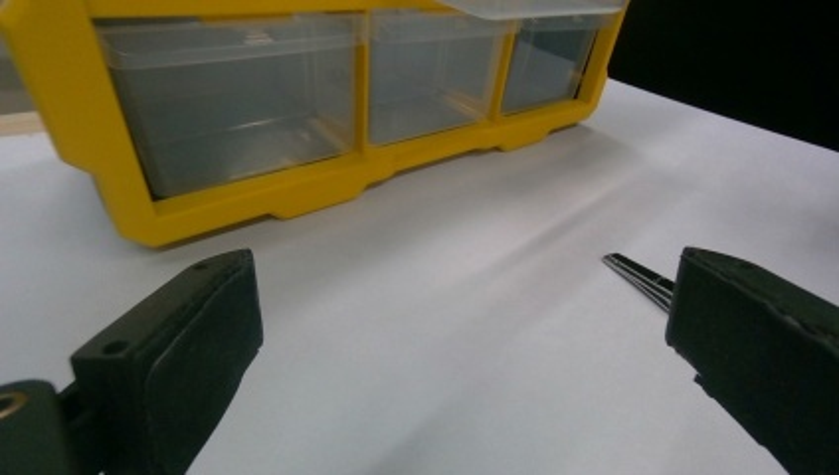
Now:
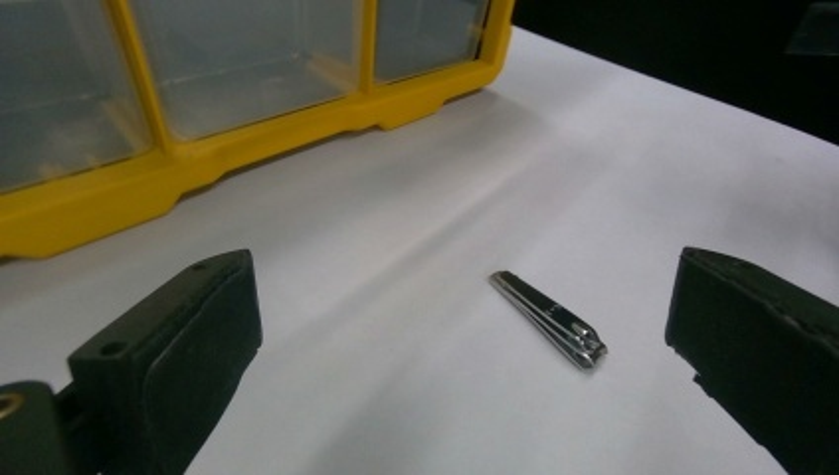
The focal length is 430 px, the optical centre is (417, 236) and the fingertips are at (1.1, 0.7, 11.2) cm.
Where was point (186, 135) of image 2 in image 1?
[374, 142]
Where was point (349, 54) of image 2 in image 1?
[481, 91]
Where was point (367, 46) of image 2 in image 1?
[497, 84]
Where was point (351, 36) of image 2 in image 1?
[486, 76]
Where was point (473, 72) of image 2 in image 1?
[573, 109]
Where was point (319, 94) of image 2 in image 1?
[458, 119]
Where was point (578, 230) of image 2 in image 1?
[673, 232]
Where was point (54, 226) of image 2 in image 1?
[292, 198]
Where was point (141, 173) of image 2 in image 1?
[347, 166]
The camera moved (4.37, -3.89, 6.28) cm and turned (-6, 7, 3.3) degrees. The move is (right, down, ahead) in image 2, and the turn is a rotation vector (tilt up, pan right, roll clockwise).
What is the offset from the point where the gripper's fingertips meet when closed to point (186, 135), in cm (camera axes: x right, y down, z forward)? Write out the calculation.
In image 1: (374, 142)
Lens distortion: small
Without the rotation = (374, 142) rotated by (6, -7, -3.3) degrees = (311, 95)
Parallax in x = 311 - 186 = 125 px
Pixels from centre = 311 - 417 = -106 px
Depth = (focal length * move right - pixels from centre * move ahead) / parallax = (430 * 4.37 - (-106) * 6.28) / 125 = (1879.1 - (-665.68)) / 125 = 2544.78 / 125 = 20.4 cm
Right of the camera = (x - centre x) * depth / focal length = (186 - 417) * 20.4 / 430 = -11.0 cm
Down from the camera = (y - centre y) * depth / focal length = (135 - 236) * 20.4 / 430 = -4.8 cm
Offset = (right, down, depth) - fingertips = (-11.0, -4.8, 20.4) - (1.1, 0.7, 11.2) = (-12.1, -5.5, 9.2) cm
Between the fingers? no
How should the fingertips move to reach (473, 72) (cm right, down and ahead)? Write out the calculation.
In image 1: (573, 109)
Lens distortion: small
Without the rotation = (573, 109) rotated by (6, -7, -3.3) degrees = (512, 56)
Parallax in x = 512 - 473 = 39 px
Pixels from centre = 512 - 417 = 95 px
Depth = (focal length * move right - pixels from centre * move ahead) / parallax = (430 * 4.37 - 95 * 6.28) / 39 = (1879.1 - 596.6) / 39 = 1282.5 / 39 = 32.9 cm
Right of the camera = (x - centre x) * depth / focal length = (473 - 417) * 32.9 / 430 = 4.3 cm
Down from the camera = (y - centre y) * depth / focal length = (72 - 236) * 32.9 / 430 = -12.5 cm
Offset = (right, down, depth) - fingertips = (4.3, -12.5, 32.9) - (1.1, 0.7, 11.2) = (3.2, -13.2, 21.7) cm
Between the fingers? no
